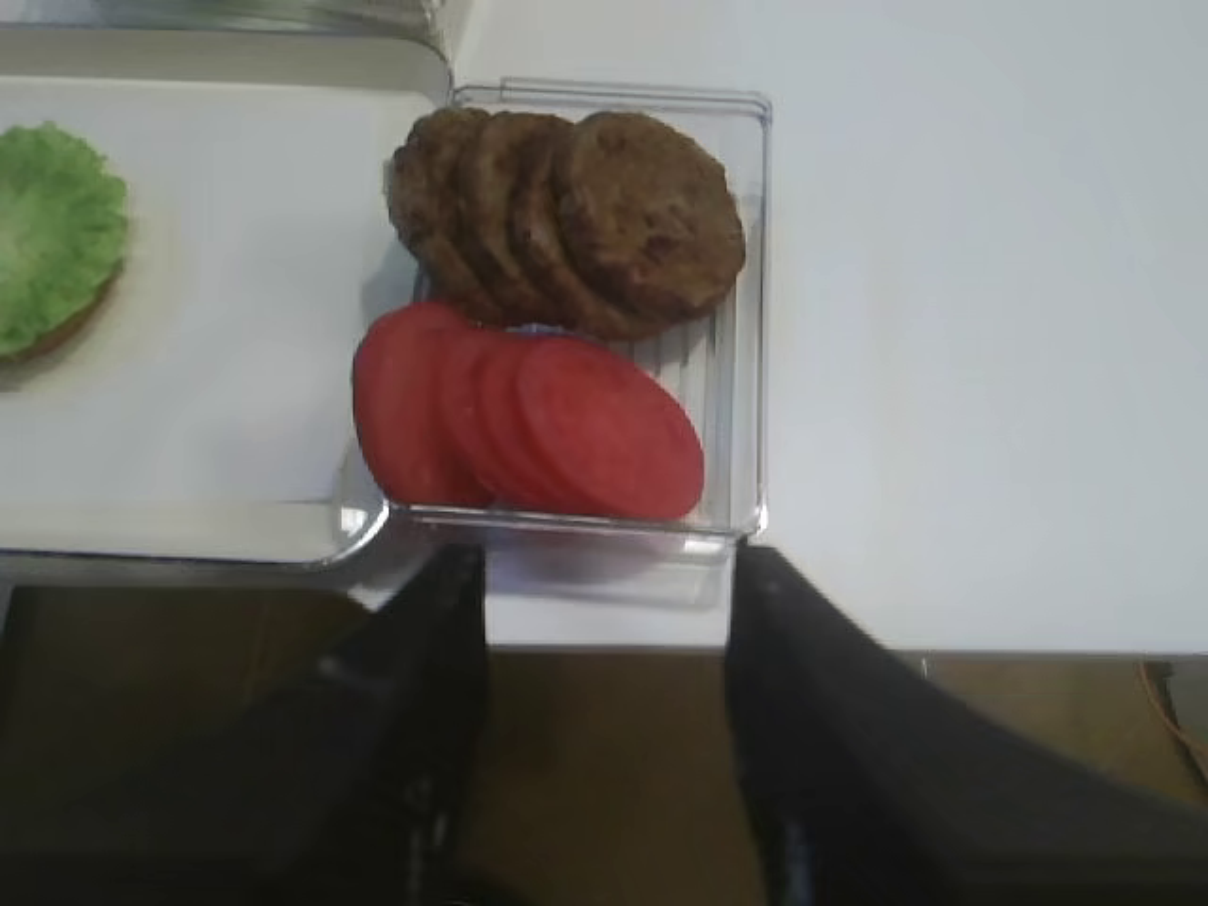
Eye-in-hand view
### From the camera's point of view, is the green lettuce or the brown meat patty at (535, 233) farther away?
the green lettuce

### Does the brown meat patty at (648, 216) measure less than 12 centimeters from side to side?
yes

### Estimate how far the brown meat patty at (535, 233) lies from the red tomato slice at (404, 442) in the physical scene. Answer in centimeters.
9.1 centimeters

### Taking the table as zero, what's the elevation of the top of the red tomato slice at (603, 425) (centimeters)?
5.7 centimeters

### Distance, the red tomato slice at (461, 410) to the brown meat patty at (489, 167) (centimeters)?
9.7 centimeters

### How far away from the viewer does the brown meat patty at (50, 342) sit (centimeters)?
37.9 centimeters

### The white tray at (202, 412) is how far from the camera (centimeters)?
37.7 centimeters

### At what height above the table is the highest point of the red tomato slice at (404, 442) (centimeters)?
7.3 centimeters

